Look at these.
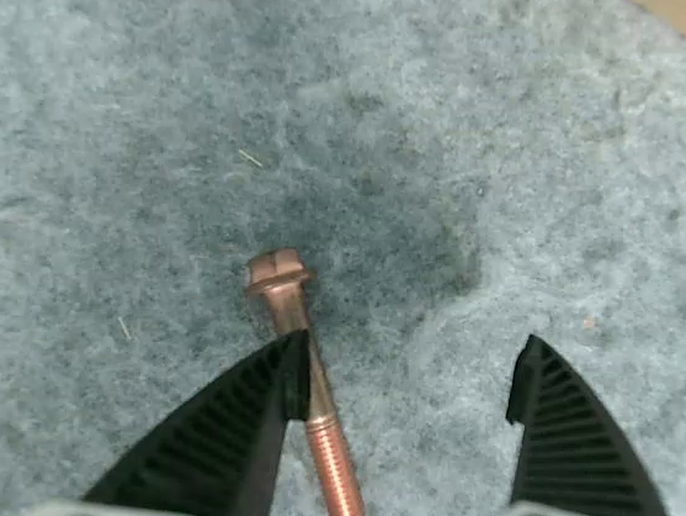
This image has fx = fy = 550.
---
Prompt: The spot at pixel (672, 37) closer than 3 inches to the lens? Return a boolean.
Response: False

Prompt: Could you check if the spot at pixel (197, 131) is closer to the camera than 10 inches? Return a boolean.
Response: True

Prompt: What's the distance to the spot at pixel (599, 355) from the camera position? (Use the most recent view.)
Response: It's about 6.3 inches away.

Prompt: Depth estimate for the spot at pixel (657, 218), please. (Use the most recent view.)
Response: The spot at pixel (657, 218) sits about 6.7 inches away.

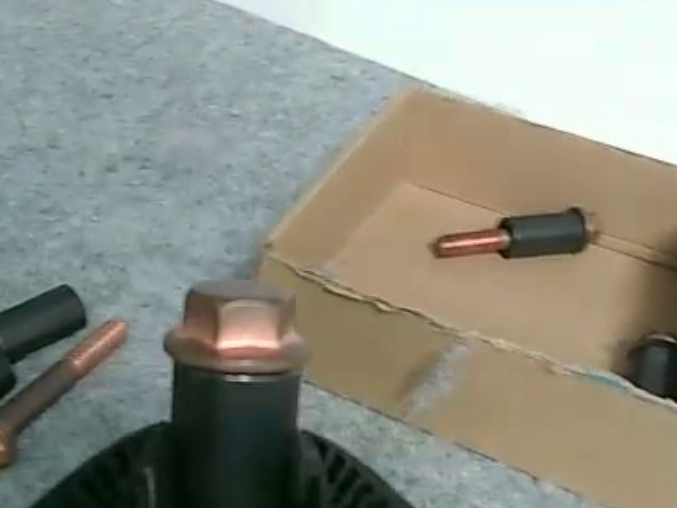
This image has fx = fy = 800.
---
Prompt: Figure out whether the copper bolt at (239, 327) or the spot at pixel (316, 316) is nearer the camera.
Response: The nearer one is the copper bolt at (239, 327).

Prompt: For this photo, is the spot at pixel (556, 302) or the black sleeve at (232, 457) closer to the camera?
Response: Pretty sure it's the black sleeve at (232, 457).

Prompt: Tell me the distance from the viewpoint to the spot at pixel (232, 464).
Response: It's 4.4 inches away.

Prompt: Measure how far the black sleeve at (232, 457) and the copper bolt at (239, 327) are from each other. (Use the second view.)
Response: About 0.7 inches apart.

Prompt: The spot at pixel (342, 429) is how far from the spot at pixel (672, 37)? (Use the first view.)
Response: Around 6.4 inches.

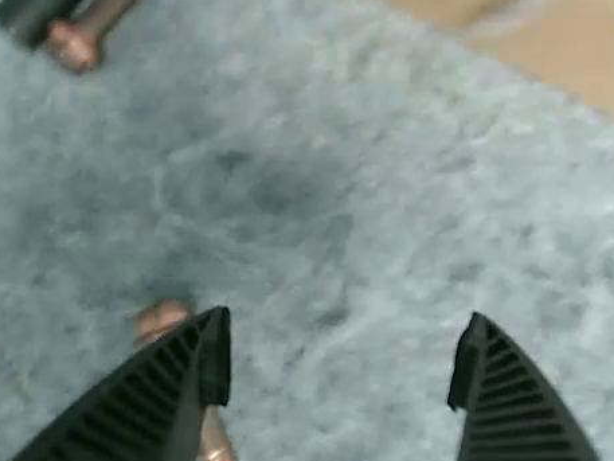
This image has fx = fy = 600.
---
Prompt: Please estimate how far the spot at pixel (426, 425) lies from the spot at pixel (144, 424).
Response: Somewhere around 4.6 inches.

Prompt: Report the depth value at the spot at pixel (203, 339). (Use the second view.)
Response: About 4.4 inches.

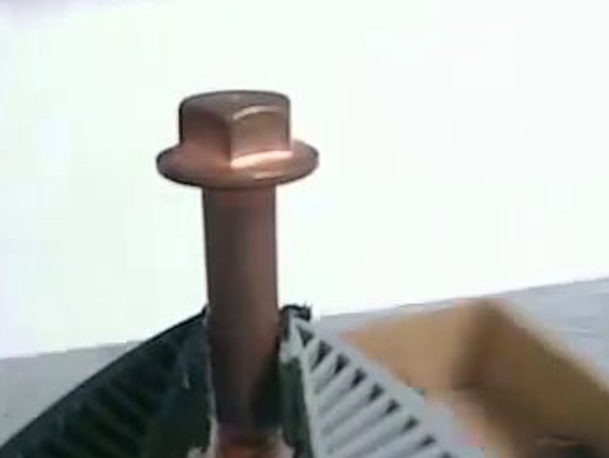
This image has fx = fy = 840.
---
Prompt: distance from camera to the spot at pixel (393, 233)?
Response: Approximately 20.0 inches.

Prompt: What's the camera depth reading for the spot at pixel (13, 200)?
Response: I'd estimate 17.9 inches.

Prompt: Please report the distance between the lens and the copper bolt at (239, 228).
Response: It's 4.4 inches away.

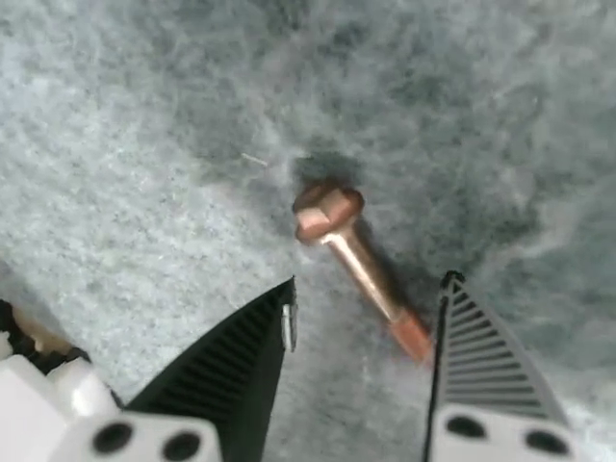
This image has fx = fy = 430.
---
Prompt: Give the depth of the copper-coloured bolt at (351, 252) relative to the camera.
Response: 4.7 inches from the camera.

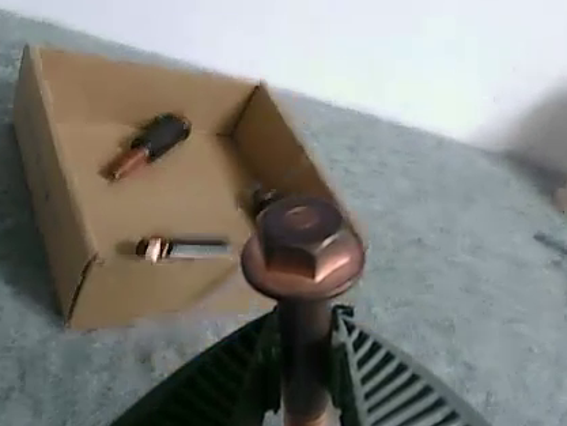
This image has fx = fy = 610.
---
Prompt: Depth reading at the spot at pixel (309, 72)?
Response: I'd estimate 20.5 inches.

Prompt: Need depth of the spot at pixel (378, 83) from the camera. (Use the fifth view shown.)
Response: Maybe 4.0 inches.

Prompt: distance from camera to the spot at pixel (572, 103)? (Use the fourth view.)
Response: That's 19.7 inches.

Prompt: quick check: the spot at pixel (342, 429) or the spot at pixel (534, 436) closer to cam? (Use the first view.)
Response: Looks like the spot at pixel (534, 436).

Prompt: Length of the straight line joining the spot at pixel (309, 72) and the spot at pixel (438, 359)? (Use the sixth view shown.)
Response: About 10.6 inches, straight-line.

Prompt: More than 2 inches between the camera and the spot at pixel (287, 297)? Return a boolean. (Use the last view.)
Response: True

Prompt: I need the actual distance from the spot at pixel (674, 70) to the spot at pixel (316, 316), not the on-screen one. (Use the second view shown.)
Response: About 10.5 inches, straight-line.

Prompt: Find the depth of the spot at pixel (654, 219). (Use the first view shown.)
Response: About 6.6 inches from the camera.

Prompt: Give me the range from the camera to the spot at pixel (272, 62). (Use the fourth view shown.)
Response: It's 18.0 inches away.

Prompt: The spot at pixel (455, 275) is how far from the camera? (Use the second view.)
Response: Its depth is about 13.4 inches.

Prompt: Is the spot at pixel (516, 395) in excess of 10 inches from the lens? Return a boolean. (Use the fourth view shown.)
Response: True

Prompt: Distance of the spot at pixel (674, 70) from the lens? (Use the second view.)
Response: Depth: 16.8 inches.

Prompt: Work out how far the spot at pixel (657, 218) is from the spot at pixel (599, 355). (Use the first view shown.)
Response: Looks like 1.8 inches.

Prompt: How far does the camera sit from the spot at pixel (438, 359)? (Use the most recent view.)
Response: It's 14.2 inches away.

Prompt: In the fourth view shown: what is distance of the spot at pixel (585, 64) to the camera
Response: The depth is 19.5 inches.

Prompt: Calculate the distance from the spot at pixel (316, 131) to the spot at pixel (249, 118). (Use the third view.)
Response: roughly 0.9 inches

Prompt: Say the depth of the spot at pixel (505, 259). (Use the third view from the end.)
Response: It's 20.8 inches away.

